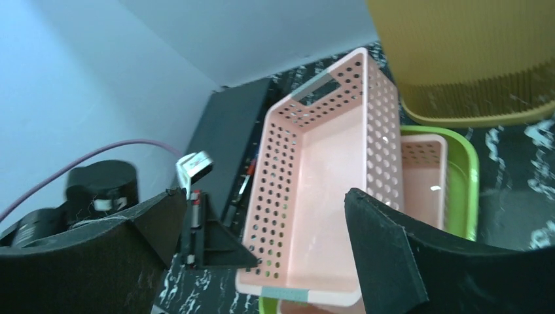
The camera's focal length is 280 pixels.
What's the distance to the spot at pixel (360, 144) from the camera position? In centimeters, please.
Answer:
40.8 centimeters
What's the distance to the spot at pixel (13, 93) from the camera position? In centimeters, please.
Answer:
63.1 centimeters
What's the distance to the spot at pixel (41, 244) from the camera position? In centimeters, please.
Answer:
7.4 centimeters
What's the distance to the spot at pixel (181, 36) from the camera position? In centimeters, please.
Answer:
88.1 centimeters
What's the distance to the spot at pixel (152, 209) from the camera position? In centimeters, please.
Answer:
10.9 centimeters
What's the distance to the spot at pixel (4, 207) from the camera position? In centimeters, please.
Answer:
61.0 centimeters
